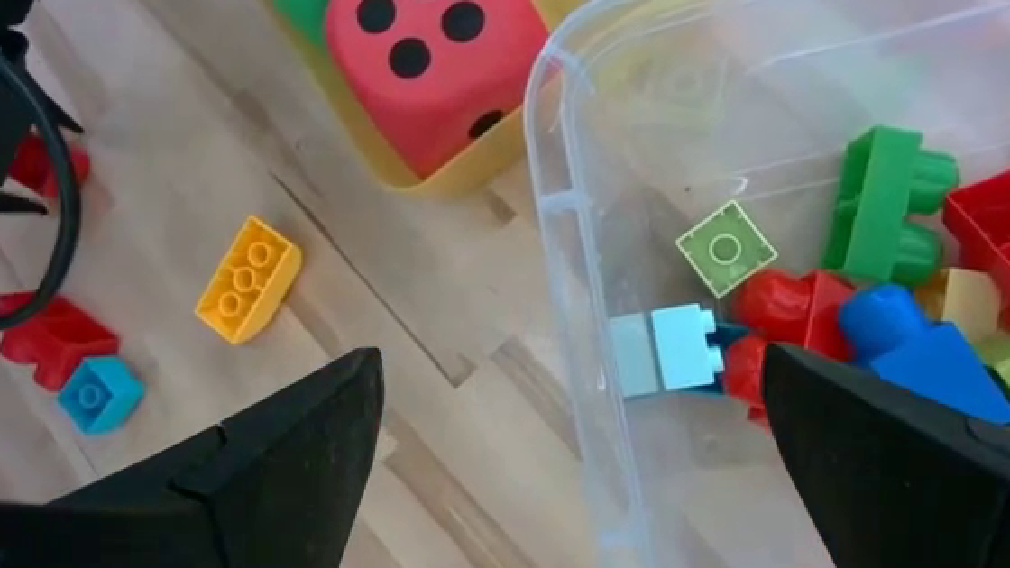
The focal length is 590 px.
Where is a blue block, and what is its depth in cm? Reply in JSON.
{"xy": [103, 392], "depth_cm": 33.5}
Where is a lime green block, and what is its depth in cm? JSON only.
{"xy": [727, 251], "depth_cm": 26.0}
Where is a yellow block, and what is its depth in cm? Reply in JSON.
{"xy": [251, 282], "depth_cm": 32.4}
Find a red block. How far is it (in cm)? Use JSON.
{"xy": [62, 336], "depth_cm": 33.4}
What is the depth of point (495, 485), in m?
0.30
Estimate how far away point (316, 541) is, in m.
0.08
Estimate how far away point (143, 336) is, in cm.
35.4
